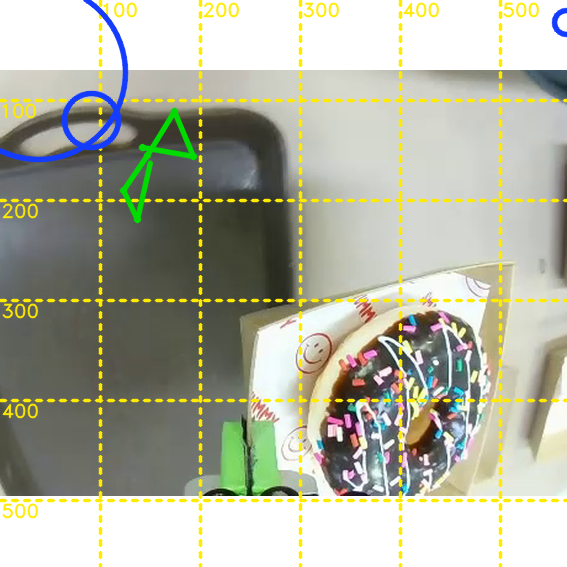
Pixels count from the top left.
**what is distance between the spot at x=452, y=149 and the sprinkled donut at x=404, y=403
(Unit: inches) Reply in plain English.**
Close to 10.0 inches.

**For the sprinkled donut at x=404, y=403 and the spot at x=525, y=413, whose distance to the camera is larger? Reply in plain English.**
It's the spot at x=525, y=413.

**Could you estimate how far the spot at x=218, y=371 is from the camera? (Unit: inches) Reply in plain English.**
The camera is 14.1 inches from the spot at x=218, y=371.

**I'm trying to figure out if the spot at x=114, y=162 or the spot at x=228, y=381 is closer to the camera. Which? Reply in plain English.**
the spot at x=114, y=162

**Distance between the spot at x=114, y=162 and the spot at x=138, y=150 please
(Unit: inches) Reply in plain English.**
~0.7 inches

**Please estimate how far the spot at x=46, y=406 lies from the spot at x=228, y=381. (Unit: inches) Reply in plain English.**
Approximately 6.5 inches.

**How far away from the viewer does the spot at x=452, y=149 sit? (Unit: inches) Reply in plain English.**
Around 13.5 inches.

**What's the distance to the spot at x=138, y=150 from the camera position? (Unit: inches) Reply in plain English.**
Roughly 11.8 inches.

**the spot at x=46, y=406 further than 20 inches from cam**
no

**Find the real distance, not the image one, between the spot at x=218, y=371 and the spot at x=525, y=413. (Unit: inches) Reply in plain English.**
Roughly 13.9 inches in a straight line.

